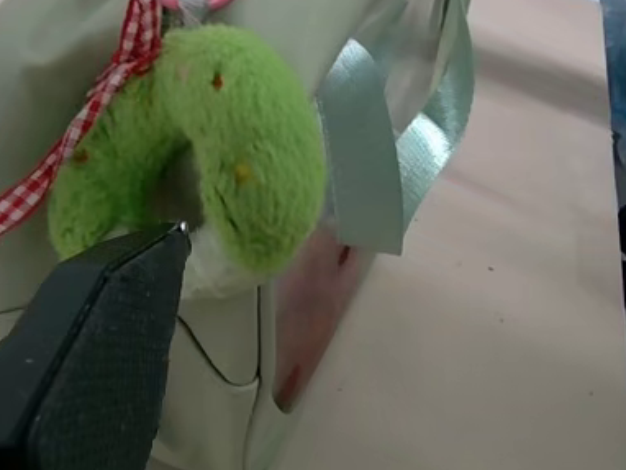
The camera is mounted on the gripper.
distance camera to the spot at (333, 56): 15.3 centimeters.
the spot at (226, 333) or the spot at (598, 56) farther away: The spot at (598, 56).
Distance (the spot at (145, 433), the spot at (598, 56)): 58.5 centimeters.
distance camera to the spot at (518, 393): 26.8 centimeters.
